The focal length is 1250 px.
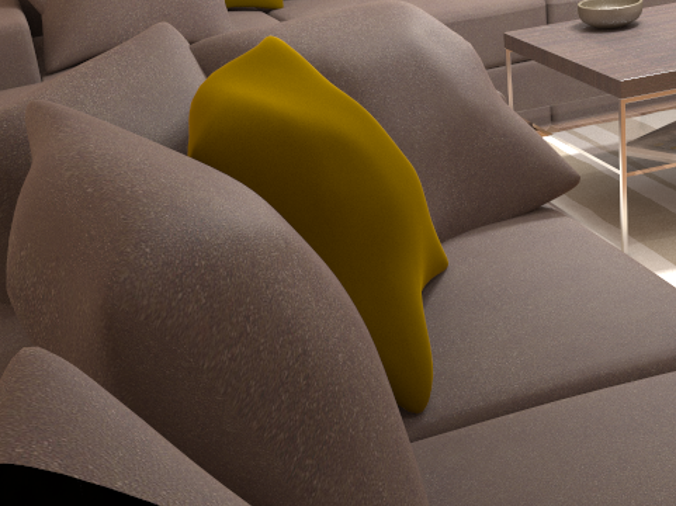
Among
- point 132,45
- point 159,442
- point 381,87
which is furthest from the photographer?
point 381,87

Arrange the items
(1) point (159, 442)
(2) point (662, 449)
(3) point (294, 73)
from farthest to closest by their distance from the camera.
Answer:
(3) point (294, 73) > (2) point (662, 449) > (1) point (159, 442)

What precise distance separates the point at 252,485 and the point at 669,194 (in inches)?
129

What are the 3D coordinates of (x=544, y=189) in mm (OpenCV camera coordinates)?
(451, -139, 2719)

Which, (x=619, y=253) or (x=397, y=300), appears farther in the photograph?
(x=619, y=253)

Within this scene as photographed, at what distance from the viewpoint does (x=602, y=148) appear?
158 inches

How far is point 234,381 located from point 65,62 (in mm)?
3547

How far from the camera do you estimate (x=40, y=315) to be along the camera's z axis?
1.37 meters

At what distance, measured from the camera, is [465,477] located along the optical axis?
5.73 feet

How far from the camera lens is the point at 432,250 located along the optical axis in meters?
2.26

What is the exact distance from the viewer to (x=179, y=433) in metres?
1.25

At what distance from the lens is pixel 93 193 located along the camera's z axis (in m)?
1.36

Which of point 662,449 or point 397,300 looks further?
point 397,300

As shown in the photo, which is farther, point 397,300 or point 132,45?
point 132,45

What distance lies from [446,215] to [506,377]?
602 mm

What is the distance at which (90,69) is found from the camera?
7.36 feet

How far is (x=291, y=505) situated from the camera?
1338 mm

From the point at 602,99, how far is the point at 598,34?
0.38m

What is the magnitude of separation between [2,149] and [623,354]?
1.05m

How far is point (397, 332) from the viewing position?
6.41ft

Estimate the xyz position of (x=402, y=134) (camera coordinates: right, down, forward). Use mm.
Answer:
(132, -241, 2551)

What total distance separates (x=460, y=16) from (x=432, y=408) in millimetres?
3200

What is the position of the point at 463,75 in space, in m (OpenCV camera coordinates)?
(0.27, -0.39, 2.73)
